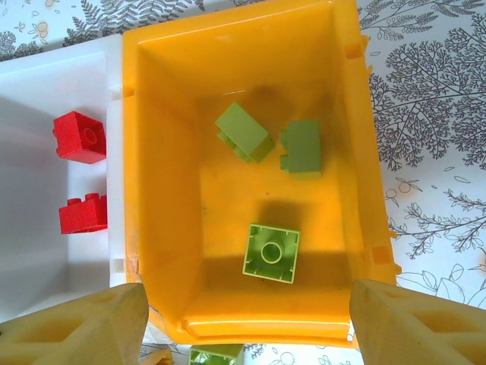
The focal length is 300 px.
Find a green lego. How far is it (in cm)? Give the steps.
Pixel: (270, 258)
Edge pixels: (267, 278), (275, 227)
Span in pixels = sqrt((275 - 267)**2 + (278 - 227)**2) = 52 px
Actual span ~ 3.1 cm
Distance = focal length * actual span / span in pixels = 300 * 3.1 / 52 = 17.9 cm
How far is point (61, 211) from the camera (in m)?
0.210
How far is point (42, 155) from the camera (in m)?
0.226
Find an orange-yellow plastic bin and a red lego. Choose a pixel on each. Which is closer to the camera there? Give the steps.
Orange-yellow plastic bin: at (284, 58), depth ~ 17.4 cm
Red lego: at (78, 133), depth ~ 21.4 cm
Depths: 17.4 < 21.4
Closer to the camera: orange-yellow plastic bin
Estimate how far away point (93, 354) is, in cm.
6.3
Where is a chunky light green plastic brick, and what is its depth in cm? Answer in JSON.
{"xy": [213, 350], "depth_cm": 19.0}
